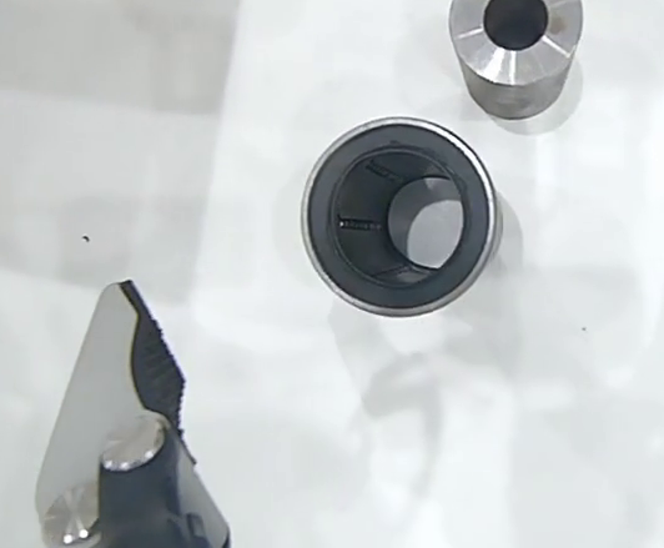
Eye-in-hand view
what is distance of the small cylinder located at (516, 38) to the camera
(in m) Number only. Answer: 0.164
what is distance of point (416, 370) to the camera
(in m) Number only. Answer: 0.222
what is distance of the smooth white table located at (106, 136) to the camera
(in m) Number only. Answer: 0.257
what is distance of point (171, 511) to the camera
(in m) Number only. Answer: 0.084
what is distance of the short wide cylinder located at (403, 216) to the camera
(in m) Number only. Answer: 0.218
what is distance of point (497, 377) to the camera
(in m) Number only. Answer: 0.213
